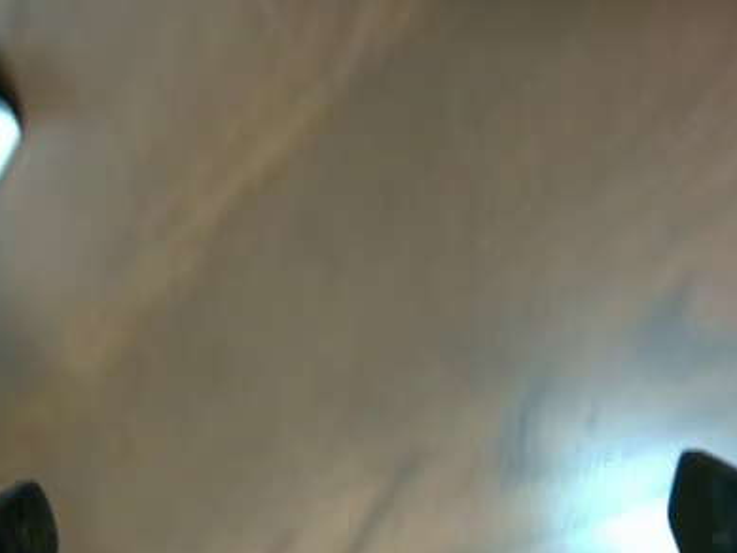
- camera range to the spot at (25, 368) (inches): 19.5
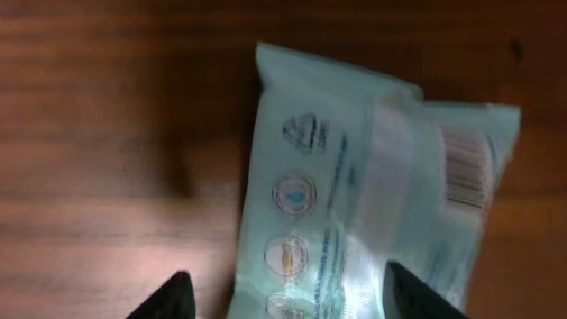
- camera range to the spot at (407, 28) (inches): 4.8
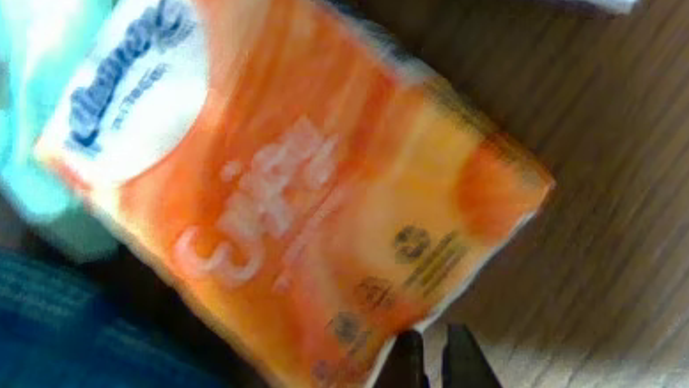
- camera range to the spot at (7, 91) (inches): 4.7
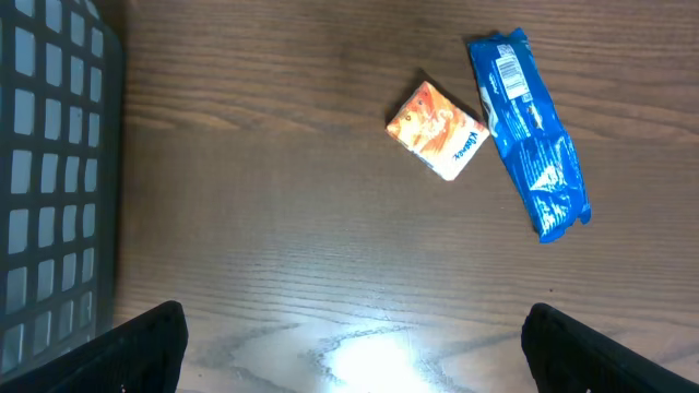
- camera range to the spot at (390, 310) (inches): 13.3
